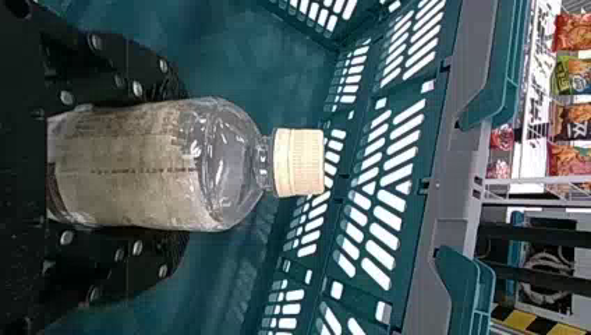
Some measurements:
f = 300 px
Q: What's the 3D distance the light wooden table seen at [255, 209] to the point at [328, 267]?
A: Not in view
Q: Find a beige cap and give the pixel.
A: [300, 162]
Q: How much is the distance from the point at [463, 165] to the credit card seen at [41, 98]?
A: Not in this picture
